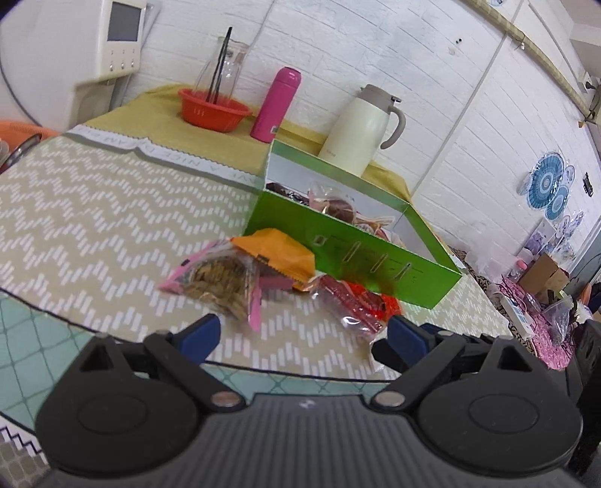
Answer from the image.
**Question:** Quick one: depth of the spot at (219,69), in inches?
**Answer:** The camera is separated from the spot at (219,69) by 19.0 inches.

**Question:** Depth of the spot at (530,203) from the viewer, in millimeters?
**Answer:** In camera coordinates, the spot at (530,203) has a depth of 1015 millimeters.

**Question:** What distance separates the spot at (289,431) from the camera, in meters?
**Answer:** From the viewpoint of this photo, the spot at (289,431) is 0.049 meters away.

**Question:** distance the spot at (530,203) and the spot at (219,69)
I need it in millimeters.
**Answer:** Measured in 3D, the distance from the spot at (530,203) to the spot at (219,69) is 1368 millimeters.

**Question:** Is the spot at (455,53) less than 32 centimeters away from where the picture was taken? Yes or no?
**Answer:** no

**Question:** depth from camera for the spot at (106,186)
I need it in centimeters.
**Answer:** The spot at (106,186) is at a depth of 24.3 centimeters.

